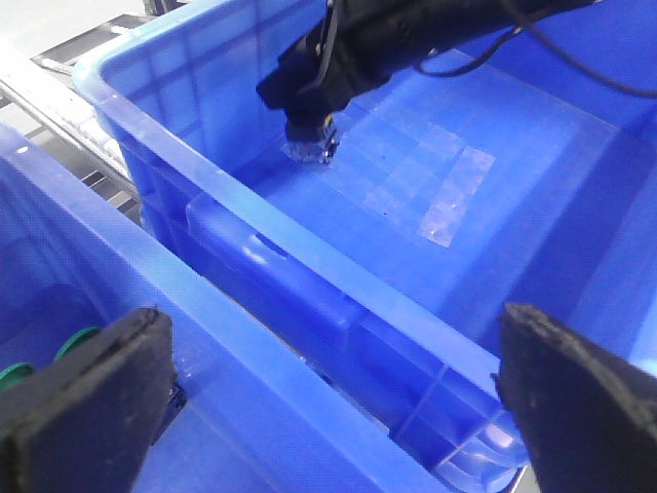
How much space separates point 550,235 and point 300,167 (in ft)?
0.763

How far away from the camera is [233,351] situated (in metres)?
0.193

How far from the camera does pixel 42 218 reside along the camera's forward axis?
27.8 cm

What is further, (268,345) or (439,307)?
(439,307)

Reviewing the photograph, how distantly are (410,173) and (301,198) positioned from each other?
11.1cm

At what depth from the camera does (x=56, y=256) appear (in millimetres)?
320

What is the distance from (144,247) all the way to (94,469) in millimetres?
149

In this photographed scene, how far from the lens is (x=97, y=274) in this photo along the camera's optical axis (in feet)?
0.900

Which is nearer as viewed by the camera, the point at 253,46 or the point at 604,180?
the point at 253,46

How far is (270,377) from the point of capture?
0.189 meters

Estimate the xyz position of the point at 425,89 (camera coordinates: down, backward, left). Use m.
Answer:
(-0.148, -0.557, -0.106)

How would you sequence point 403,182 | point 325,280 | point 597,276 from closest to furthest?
point 325,280 < point 597,276 < point 403,182

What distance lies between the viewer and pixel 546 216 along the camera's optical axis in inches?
18.11

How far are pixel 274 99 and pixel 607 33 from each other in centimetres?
33.8

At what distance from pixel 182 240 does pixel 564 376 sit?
28.9 centimetres

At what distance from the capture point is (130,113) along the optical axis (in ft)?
0.878

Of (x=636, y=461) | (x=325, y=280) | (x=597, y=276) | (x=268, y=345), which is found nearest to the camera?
(x=636, y=461)

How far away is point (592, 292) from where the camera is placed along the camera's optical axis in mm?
397

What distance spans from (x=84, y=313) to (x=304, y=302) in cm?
21.4

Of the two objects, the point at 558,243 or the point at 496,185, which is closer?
the point at 558,243

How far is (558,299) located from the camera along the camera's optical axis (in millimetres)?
407

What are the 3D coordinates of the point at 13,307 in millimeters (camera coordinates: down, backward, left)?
(56, -339, 210)

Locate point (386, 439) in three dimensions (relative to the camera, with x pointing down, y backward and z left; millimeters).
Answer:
(76, -180, -20)
